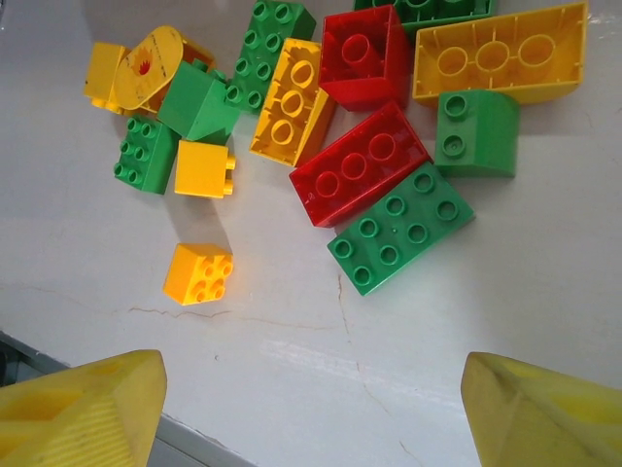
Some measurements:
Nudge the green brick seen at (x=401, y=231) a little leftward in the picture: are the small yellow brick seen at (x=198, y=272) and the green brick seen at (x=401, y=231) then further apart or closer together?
closer together

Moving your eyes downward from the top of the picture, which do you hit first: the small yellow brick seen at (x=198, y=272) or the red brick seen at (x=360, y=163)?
the red brick

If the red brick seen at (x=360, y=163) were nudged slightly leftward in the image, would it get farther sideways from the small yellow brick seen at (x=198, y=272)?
no

